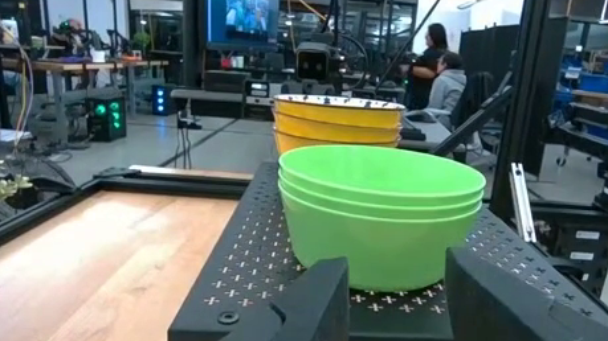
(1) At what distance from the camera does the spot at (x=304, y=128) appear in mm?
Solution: About 359 millimetres from the camera.
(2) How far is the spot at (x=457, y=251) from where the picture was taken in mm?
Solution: It's 97 millimetres away.
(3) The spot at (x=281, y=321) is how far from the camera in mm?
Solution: About 67 millimetres.
